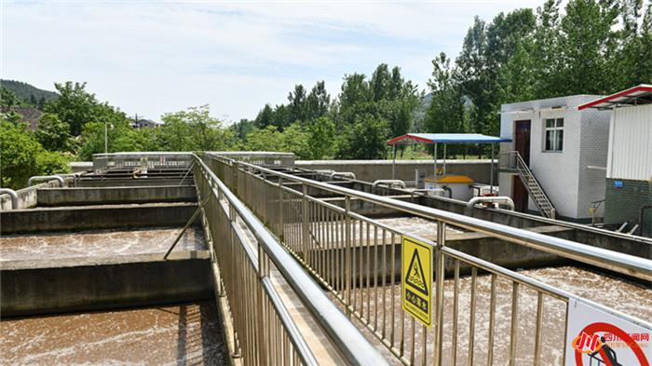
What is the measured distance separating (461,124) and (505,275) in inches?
2119

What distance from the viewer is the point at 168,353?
15.8 feet

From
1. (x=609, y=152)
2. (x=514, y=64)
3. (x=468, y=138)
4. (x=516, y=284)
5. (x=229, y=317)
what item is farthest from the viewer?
(x=514, y=64)

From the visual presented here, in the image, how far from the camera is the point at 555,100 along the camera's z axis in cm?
2180

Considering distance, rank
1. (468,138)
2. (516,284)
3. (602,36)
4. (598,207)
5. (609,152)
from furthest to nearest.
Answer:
1. (602,36)
2. (468,138)
3. (598,207)
4. (609,152)
5. (516,284)

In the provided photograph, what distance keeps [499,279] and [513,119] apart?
68.6 ft

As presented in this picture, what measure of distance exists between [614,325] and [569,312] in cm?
21

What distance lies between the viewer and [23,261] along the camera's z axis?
616 cm

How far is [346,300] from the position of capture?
4031 millimetres

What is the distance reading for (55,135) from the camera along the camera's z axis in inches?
2007

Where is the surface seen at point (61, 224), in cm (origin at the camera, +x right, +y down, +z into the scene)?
(-648, 102, 1104)

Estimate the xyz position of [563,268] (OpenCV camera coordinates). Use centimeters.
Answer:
(385, 139, 734)

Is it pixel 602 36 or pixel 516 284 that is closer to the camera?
pixel 516 284

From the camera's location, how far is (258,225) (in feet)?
6.75

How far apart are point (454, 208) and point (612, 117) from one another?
34.9ft

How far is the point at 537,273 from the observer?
7.11m

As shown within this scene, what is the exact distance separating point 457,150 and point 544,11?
16300 mm

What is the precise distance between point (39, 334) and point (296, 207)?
3503 mm

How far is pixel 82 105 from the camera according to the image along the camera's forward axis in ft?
238

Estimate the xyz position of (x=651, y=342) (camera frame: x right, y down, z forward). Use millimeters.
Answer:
(947, 463, 1313)

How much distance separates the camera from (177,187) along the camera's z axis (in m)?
15.2

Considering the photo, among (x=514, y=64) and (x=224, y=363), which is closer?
(x=224, y=363)

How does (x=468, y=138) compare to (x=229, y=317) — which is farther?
(x=468, y=138)
